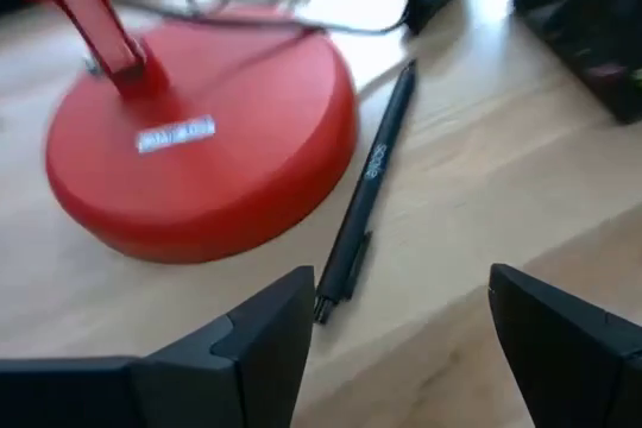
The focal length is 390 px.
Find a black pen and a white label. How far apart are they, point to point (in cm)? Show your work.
Black pen: at (338, 281), depth ≈ 14.7 cm
White label: at (182, 132), depth ≈ 16.6 cm
Difference across the image ≈ 9.2 cm
Depth difference = 16.6 − 14.7 = 1.9 cm
Straight-line distance = √(difference across the image² + depth difference²) = √(9.2² + 1.9²) = 9.4 cm
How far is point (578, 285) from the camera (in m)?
0.145
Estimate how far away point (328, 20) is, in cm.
24.3
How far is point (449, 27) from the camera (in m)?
0.228
